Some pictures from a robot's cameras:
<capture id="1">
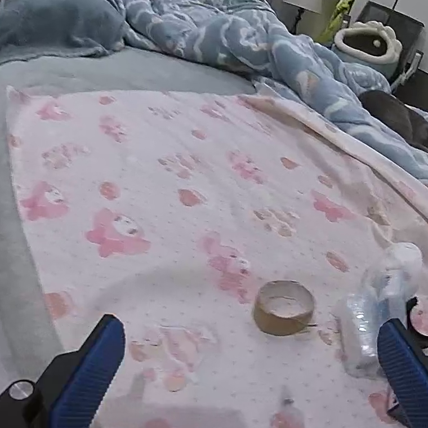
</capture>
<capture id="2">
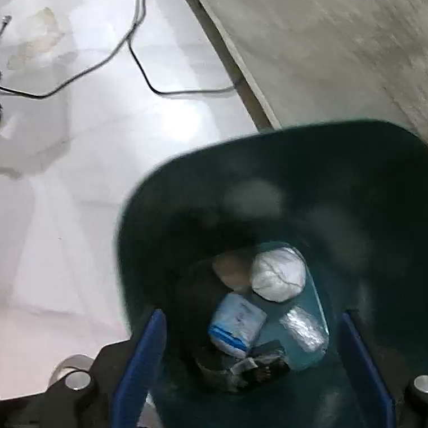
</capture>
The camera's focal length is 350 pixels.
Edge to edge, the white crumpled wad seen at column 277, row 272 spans 3 inches.
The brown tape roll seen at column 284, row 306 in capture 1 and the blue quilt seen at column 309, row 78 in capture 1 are 21 inches apart.
